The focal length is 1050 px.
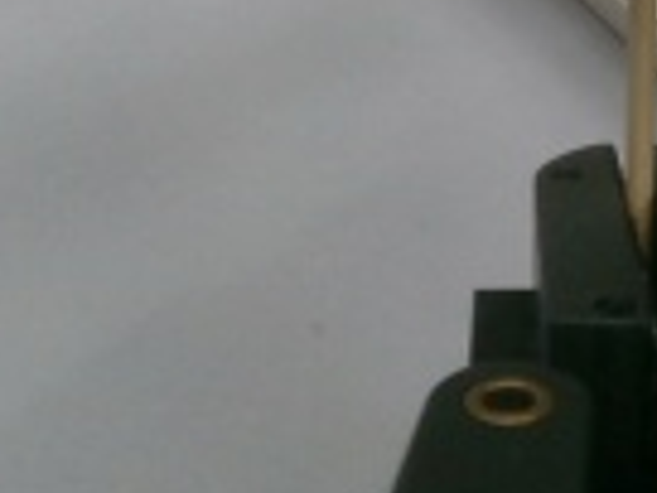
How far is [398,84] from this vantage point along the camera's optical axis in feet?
0.596

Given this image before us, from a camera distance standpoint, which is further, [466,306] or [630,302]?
[466,306]

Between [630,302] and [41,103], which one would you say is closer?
[630,302]

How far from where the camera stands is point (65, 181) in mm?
176

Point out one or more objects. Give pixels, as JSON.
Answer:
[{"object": "skewer", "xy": [644, 70]}]

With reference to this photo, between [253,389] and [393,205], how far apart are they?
0.120ft

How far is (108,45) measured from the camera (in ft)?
0.622

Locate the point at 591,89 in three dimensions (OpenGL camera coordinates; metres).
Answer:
(0.046, 0.028, -0.179)

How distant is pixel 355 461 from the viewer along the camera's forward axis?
0.490 feet

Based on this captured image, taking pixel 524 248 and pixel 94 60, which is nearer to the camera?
pixel 524 248

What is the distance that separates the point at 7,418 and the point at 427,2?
3.86 inches

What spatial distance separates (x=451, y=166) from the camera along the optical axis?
172 mm

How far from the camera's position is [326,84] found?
0.182 metres

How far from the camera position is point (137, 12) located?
7.61 inches

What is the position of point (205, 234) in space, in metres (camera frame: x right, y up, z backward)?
(-0.018, 0.002, -0.169)

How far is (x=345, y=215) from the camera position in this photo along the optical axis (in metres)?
0.169

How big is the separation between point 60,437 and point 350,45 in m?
0.080

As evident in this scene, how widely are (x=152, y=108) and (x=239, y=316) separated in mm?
42
